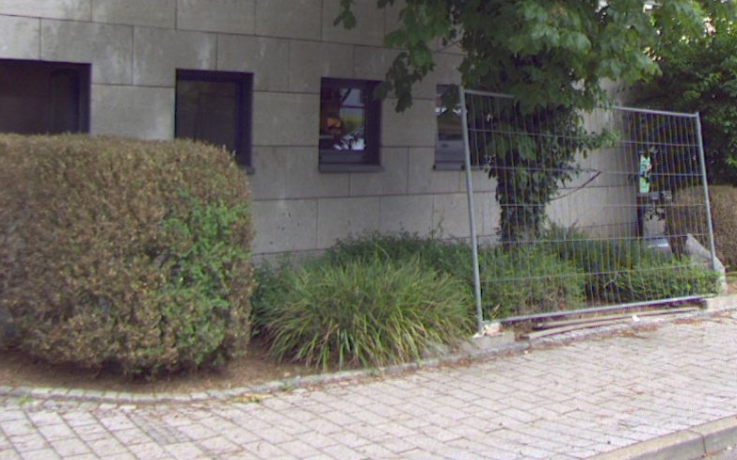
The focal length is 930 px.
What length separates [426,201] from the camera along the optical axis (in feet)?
33.6

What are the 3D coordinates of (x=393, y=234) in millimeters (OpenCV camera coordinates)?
(251, 36, 9030)

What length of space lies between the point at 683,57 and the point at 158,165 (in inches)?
312

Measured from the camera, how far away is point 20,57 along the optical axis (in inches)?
300

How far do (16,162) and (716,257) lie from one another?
774cm

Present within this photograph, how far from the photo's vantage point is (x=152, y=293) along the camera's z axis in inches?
221

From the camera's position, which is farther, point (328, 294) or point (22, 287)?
point (328, 294)

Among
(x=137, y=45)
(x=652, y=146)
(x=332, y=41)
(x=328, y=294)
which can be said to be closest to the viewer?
(x=328, y=294)

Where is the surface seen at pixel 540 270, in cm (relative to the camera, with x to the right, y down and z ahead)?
(146, 32, 790)

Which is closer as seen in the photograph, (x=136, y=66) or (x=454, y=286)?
(x=454, y=286)

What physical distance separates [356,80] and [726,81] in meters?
4.72

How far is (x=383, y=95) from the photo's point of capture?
9.73 m

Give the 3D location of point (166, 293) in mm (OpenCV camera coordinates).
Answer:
(-1183, 350, 5552)

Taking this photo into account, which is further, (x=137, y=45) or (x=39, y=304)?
(x=137, y=45)

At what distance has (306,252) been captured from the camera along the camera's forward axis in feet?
27.8

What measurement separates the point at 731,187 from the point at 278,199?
5619 millimetres

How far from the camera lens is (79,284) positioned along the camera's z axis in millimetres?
5478

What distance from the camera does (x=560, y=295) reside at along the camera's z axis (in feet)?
26.3

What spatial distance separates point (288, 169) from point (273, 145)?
293 mm

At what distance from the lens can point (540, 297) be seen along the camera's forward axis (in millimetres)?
7894

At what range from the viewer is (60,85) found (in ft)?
28.2

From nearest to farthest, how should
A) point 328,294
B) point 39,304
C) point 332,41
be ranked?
point 39,304, point 328,294, point 332,41

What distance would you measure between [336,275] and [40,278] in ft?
7.37
